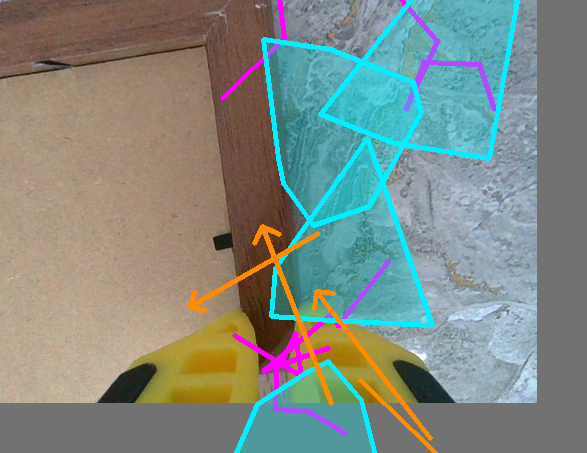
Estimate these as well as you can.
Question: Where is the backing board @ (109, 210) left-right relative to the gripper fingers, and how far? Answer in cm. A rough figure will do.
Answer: My estimate is 5cm left.

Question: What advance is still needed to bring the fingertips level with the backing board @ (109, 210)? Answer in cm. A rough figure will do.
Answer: The backing board @ (109, 210) is 2cm ahead.

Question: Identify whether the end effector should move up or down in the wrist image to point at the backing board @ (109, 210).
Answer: Up from the camera's view.

